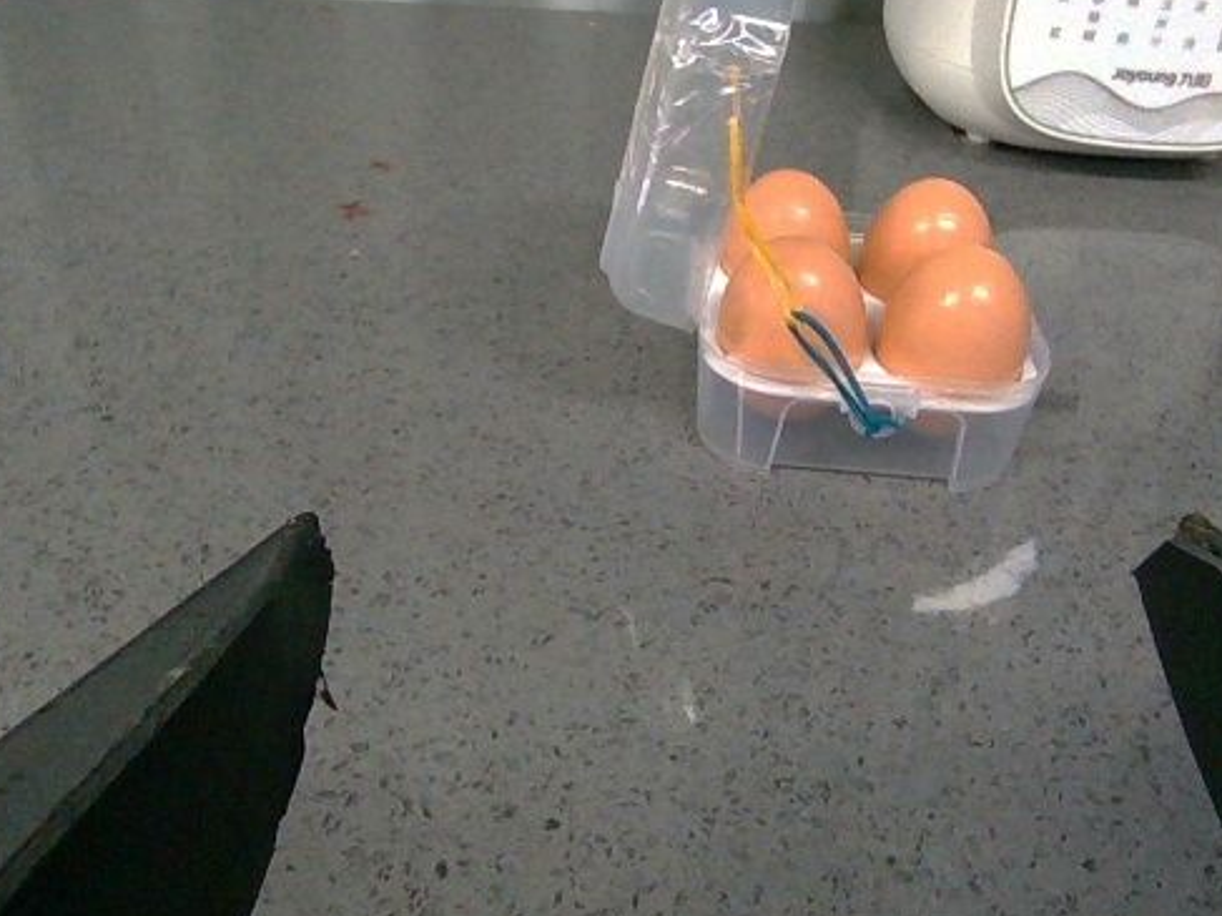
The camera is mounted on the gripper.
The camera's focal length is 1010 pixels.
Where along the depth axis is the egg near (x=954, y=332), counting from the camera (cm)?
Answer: 26.4 centimeters
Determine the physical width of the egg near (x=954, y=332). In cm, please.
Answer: 3.8 centimeters
